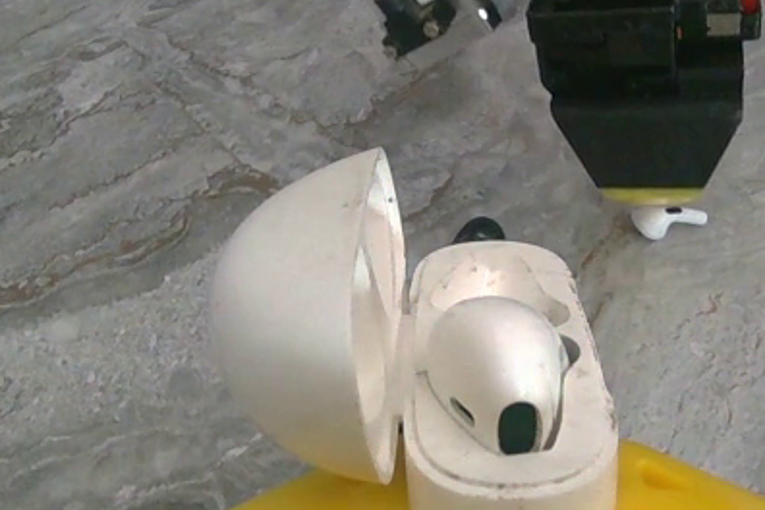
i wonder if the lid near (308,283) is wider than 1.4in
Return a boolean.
false

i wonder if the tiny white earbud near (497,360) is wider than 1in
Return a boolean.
false

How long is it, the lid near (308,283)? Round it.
The longest visible dimension of the lid near (308,283) is 3cm.

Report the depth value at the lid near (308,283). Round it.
From the lens, the lid near (308,283) is about 6cm away.

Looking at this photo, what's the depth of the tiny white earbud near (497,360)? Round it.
Looking through the camera, the tiny white earbud near (497,360) is about 7cm away.

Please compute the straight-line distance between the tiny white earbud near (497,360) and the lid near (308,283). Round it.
The straight-line distance between the tiny white earbud near (497,360) and the lid near (308,283) is 2cm.

